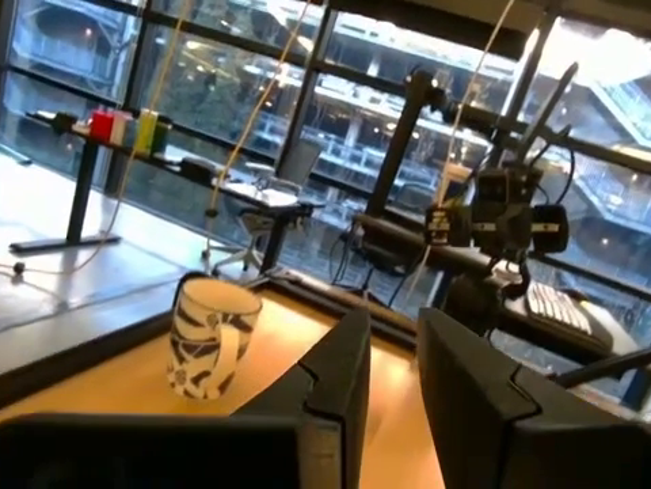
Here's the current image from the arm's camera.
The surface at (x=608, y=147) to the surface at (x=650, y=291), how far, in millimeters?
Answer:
Around 1136mm.
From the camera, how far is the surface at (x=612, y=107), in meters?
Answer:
Estimated at 3.162m.
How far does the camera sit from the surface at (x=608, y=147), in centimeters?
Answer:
I'd estimate 320.2cm.
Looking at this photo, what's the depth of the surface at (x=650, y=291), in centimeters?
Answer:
Close to 320.6cm.
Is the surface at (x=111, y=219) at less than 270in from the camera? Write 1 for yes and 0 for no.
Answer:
1
